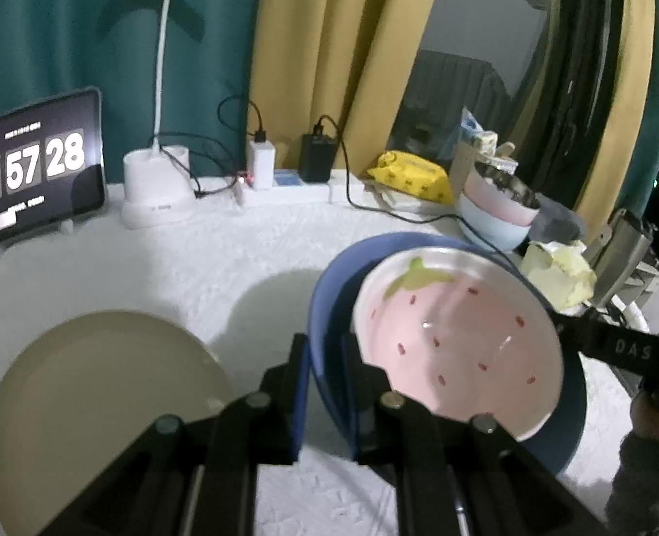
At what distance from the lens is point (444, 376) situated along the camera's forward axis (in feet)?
0.54

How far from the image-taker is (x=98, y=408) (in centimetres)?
13.8

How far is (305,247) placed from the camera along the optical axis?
334mm

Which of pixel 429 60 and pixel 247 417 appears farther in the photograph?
pixel 429 60

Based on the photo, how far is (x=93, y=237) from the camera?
0.891 feet

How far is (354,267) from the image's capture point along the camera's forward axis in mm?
158

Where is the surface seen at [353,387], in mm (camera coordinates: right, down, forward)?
(7, 36, 84)

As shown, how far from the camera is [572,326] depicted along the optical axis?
0.409 ft

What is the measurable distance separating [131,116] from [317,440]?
0.43m

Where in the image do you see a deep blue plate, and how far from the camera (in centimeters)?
(326, 285), 14.0 centimeters

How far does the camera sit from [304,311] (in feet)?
0.85

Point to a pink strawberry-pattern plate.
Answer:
[457, 343]

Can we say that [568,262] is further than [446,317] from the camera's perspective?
Yes

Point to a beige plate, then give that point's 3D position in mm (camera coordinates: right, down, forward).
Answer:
[98,411], at (-154, 97, 137)

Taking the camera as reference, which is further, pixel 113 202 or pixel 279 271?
pixel 113 202

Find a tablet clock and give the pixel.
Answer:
[30, 168]

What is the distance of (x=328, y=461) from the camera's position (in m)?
0.16

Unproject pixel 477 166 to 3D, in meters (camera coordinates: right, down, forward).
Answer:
(0.215, -0.147, 0.377)

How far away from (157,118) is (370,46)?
0.30 meters

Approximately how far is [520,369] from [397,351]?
7.7 cm

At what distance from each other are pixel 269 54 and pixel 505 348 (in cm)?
42.4

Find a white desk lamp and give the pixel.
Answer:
(156, 183)
